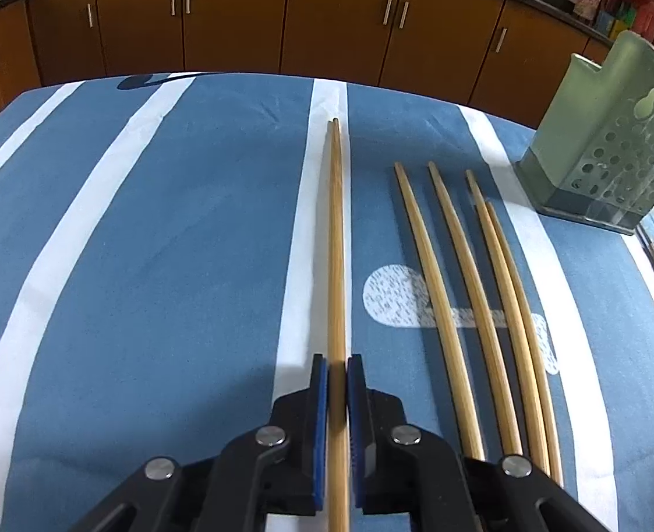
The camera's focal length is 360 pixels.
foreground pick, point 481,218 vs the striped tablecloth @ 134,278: the striped tablecloth @ 134,278
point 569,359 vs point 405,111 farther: point 405,111
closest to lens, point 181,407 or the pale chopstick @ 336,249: point 181,407
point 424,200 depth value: 21 cm
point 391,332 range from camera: 15 cm
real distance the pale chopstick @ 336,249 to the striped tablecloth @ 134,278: 10 cm
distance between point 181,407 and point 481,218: 19 cm
